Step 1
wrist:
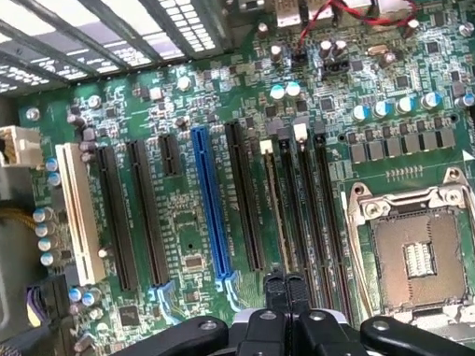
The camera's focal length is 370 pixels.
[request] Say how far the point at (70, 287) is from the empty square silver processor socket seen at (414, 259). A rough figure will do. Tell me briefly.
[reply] Looks like 21 centimetres.
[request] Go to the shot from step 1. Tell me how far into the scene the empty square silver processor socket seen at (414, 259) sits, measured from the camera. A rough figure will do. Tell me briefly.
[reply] 21 centimetres or so.
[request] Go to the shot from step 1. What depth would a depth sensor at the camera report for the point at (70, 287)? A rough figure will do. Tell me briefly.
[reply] Maybe 24 centimetres.
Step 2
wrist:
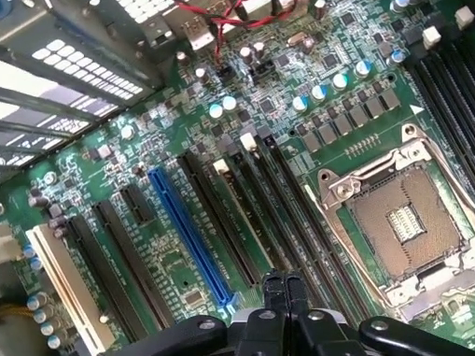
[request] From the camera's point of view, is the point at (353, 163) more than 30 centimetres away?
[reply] no
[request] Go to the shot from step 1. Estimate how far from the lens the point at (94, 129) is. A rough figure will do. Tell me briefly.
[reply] Close to 24 centimetres.
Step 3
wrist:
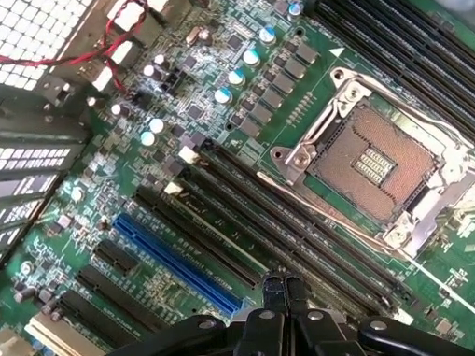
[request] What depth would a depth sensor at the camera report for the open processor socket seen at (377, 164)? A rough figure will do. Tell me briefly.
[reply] Estimated at 21 centimetres.
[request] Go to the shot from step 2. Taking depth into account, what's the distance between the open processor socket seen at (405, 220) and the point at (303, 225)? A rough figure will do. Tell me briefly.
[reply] About 6 centimetres.
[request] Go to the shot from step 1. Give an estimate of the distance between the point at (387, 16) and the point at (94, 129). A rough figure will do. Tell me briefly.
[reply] Close to 18 centimetres.
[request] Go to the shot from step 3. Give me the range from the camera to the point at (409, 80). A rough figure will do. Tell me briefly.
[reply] Roughly 20 centimetres from the viewpoint.
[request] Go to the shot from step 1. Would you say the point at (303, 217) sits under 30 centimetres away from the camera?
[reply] yes
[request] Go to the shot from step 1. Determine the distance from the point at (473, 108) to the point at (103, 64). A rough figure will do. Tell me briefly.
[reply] Roughly 21 centimetres.
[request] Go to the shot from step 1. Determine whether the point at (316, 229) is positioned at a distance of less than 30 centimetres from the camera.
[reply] yes
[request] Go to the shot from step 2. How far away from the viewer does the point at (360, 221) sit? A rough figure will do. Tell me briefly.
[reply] Close to 21 centimetres.
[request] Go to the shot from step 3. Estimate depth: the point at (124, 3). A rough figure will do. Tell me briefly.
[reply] 19 centimetres.
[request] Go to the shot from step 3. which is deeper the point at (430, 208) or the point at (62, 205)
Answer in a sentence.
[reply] That would be the point at (62, 205).
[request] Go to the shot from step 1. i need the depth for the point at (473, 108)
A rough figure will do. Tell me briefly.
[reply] Depth: 20 centimetres.
